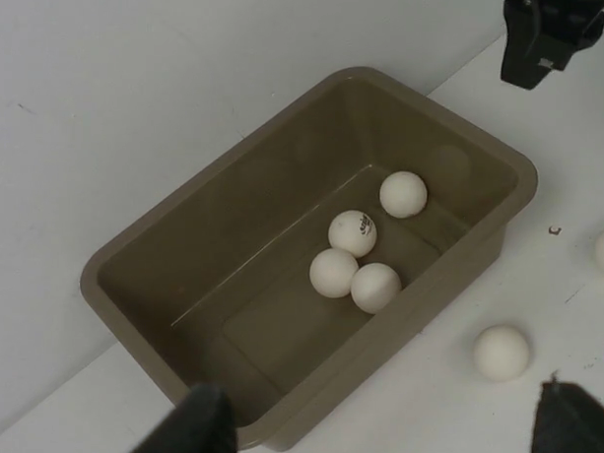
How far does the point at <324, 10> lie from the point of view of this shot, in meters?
0.723 m
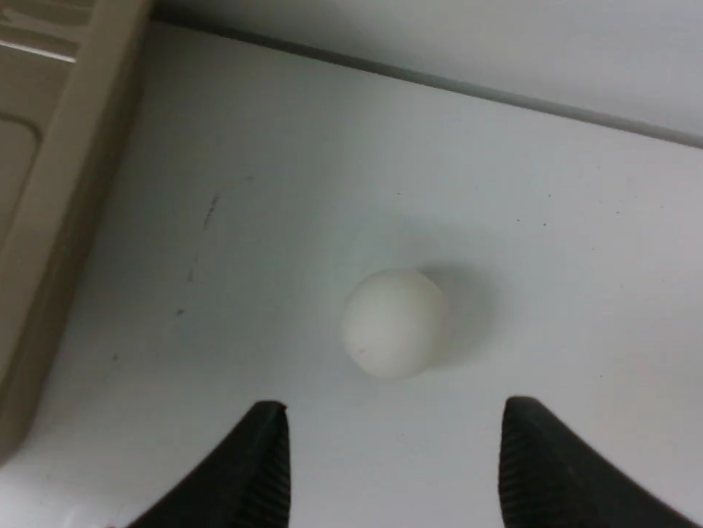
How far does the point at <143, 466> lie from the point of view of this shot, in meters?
0.248 m
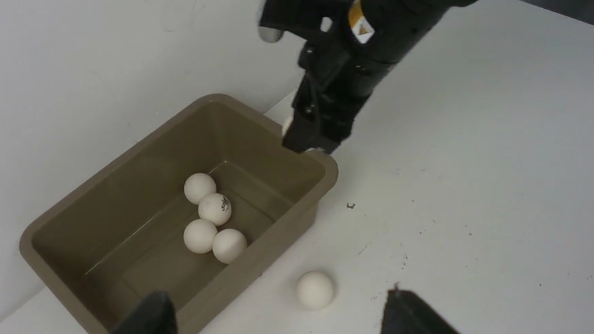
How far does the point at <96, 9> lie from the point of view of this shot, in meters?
0.603 m
